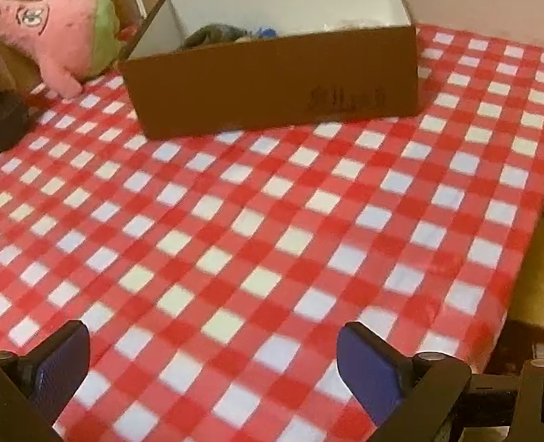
What's the distance from my viewpoint to the spot at column 72, row 410? Tell me briefly.
36.8 centimetres or so.
Work out how far the spot at column 428, row 76 is from the camera's viewpoint. Tell me briefly.
Looks like 63.8 centimetres.
Find the distance between the spot at column 371, row 392 and the camera. Answer in a sentence.
It's 11.1 centimetres away.
how much further is the spot at column 332, row 128 than the spot at column 82, row 350 from the cam
Tell me briefly.
47.0 centimetres more distance.
depth from camera for the spot at column 80, row 405
Answer in a sentence.
I'd estimate 37.0 centimetres.
